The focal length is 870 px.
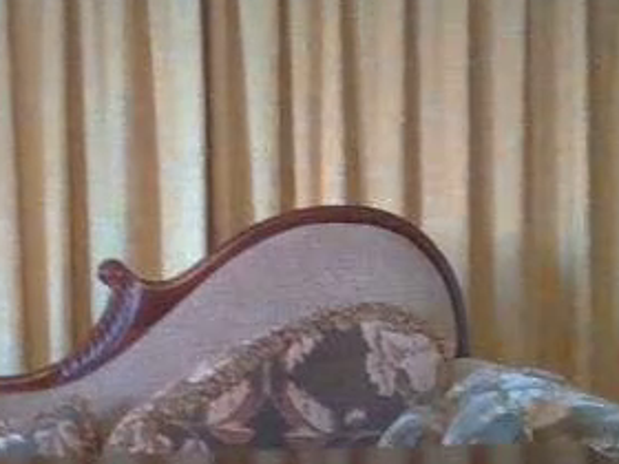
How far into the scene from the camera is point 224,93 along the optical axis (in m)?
2.555

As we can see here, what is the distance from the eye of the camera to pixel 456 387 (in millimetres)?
1779

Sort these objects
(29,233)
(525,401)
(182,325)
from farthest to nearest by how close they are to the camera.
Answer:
(29,233) > (182,325) > (525,401)

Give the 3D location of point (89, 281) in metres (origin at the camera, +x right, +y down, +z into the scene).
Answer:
(-0.634, 0.141, 2.449)

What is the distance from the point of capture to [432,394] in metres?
1.743

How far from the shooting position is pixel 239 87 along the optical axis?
2564 millimetres

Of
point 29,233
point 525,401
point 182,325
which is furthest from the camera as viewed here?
point 29,233

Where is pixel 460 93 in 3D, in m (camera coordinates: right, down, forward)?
(0.431, -0.399, 2.671)

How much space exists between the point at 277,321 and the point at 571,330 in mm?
1144

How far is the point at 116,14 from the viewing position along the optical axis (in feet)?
8.147

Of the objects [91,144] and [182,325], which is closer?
[182,325]

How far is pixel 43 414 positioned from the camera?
68.36 inches

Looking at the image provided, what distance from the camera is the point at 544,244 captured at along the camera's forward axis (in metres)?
2.719

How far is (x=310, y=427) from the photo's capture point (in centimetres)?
170.4

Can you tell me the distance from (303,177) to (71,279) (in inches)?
29.38

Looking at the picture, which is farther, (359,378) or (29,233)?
(29,233)

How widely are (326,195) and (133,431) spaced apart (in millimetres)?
1142

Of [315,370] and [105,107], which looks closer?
[315,370]

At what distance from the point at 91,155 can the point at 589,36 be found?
1490 millimetres

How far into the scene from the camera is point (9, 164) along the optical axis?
2.422 metres

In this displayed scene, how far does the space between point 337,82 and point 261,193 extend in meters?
0.391

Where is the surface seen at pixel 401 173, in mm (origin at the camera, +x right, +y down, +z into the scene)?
(262, -169, 2656)

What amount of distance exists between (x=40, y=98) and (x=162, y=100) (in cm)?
35.0
